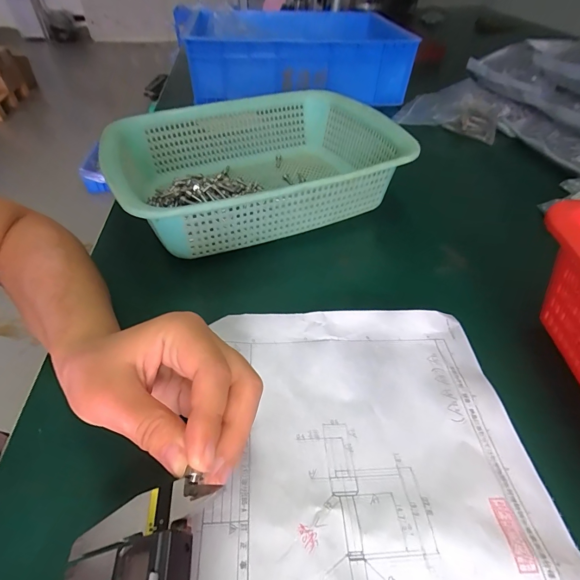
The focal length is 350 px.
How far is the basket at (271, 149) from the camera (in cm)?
39.5
